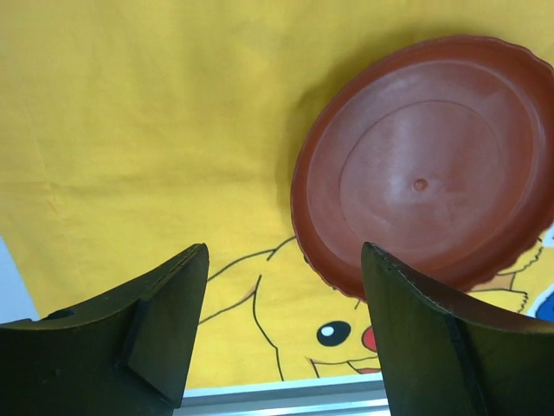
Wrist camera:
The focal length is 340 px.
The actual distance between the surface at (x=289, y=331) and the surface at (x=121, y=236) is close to 149 mm.
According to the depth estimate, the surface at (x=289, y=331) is 276 mm from the camera.
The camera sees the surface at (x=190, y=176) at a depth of 205 mm.
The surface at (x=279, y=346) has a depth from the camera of 284 mm.
